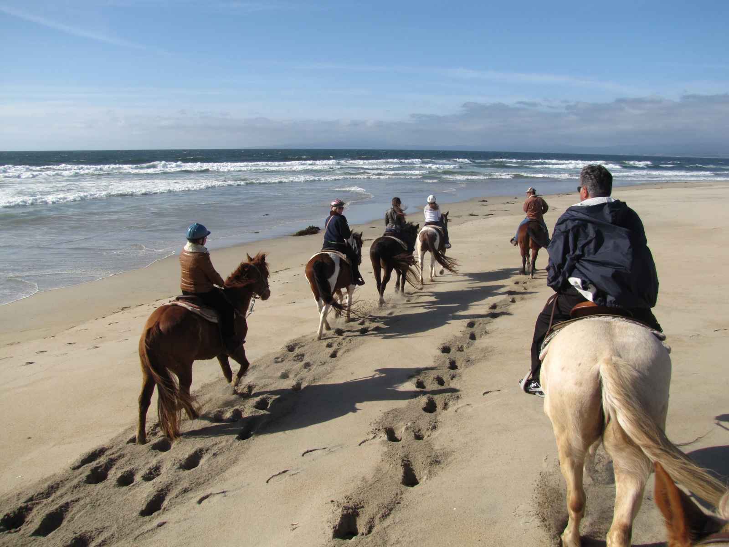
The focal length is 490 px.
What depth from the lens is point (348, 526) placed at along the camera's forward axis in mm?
3281

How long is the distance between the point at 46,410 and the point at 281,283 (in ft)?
17.6

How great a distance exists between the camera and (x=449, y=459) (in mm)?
3918

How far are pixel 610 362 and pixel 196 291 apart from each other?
3.97 m

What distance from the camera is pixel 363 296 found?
9.44 meters

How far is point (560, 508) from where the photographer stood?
3.24m

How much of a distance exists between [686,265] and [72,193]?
28253 mm

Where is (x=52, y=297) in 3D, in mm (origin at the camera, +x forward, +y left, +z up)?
(9672, 6149, -472)

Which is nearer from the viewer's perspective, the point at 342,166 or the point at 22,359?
the point at 22,359

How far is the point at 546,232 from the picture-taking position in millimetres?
9859

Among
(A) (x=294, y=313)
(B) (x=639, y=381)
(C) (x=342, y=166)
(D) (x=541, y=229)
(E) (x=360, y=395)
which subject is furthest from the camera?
(C) (x=342, y=166)

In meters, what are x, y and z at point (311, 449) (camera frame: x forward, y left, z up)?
(4.24, 0.46, -1.52)

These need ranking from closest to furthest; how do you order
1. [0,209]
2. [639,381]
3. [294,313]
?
[639,381] → [294,313] → [0,209]

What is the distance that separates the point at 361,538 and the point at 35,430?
11.8ft

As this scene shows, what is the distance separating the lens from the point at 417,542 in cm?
305

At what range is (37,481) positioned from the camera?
13.1ft

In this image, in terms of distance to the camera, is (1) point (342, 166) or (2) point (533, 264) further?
(1) point (342, 166)

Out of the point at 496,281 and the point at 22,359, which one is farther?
the point at 496,281

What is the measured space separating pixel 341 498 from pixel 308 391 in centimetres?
199

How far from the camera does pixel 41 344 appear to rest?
23.8 feet

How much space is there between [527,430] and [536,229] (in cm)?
633

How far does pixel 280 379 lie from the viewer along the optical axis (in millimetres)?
5746

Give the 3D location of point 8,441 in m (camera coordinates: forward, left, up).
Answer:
(4.59, 3.33, -1.57)
